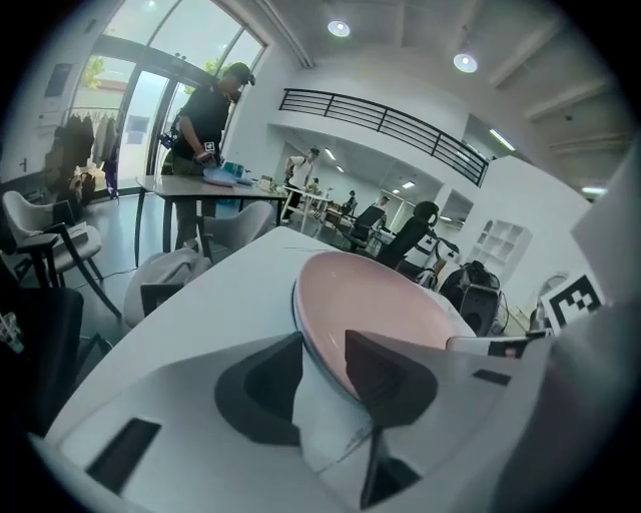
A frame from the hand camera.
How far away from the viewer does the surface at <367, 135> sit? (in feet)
Around 10.0 ft.
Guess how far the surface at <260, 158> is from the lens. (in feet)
Around 13.7 ft.
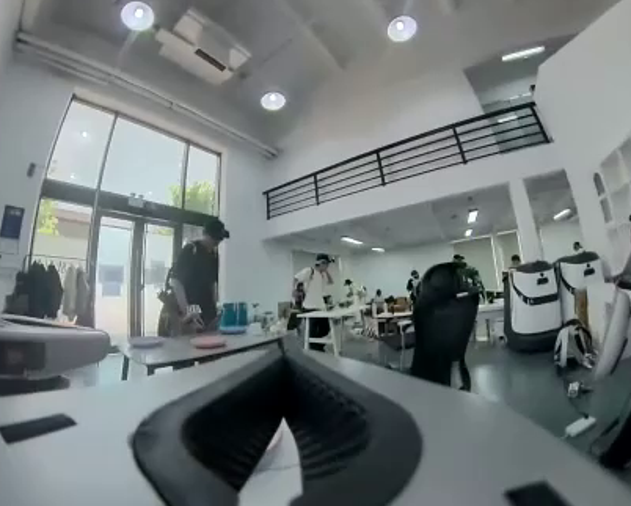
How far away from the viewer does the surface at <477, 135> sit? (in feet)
Around 11.7 ft.
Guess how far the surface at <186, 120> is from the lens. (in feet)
Around 14.1 ft.
